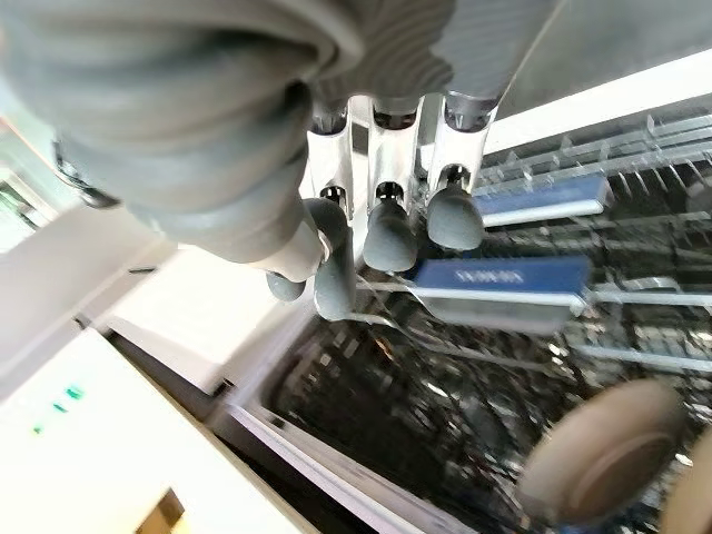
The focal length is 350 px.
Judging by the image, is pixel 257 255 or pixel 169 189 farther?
pixel 257 255

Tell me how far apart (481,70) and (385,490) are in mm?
383

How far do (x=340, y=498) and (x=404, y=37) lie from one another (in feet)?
1.296

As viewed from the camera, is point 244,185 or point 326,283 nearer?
point 244,185

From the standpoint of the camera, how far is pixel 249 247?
0.274ft

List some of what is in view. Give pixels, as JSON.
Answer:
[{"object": "plate", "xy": [601, 466]}]

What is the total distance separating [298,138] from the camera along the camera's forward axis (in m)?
0.066

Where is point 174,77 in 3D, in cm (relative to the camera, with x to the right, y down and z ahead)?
(-2.1, -2.6, 4.5)

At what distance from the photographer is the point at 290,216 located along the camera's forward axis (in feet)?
0.269

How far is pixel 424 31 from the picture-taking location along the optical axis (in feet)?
0.218

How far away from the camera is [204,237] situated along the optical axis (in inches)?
3.03

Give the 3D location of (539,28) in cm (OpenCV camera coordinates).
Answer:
(3.9, -5.0, 6.8)

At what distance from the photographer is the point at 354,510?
0.345 metres

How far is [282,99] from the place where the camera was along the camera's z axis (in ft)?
0.191

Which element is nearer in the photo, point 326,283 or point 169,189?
point 169,189

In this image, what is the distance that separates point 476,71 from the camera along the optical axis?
0.079 metres

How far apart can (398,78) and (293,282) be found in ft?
0.219

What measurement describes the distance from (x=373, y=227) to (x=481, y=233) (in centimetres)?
3.9
